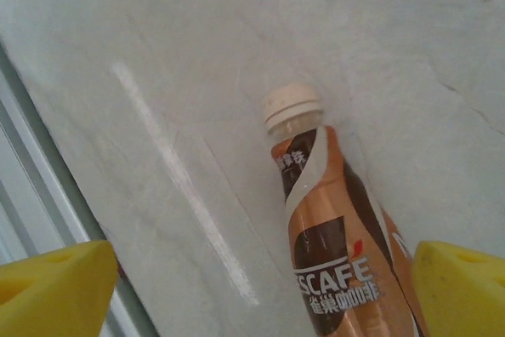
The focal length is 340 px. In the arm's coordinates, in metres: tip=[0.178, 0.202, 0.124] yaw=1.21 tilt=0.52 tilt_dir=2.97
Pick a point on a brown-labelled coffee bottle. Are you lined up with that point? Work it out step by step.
Brown-labelled coffee bottle: at (337, 243)
Where the gripper would land: (280, 209)
Offset right in the image ≈ 0.026 m
Offset up in the image ≈ -0.012 m
Image right, in the arm's axes = (cos(yaw), sin(yaw)) = (cos(1.21), sin(1.21)) = (0.353, 0.936)
Image up, in the arm's axes = (-sin(yaw), cos(yaw)) = (-0.936, 0.353)
Move = offset right · image right + offset up · image up = 0.026 · (0.353, 0.936) + (-0.012) · (-0.936, 0.353) = (0.020, 0.020) m
Target = tip + move = (0.178, 0.202) + (0.020, 0.020) = (0.198, 0.222) m
Length of the move = √(0.020² + 0.020²) = 0.028 m
Lined up (within 0.02 m)? 0.028 ≥ 0.02, so no
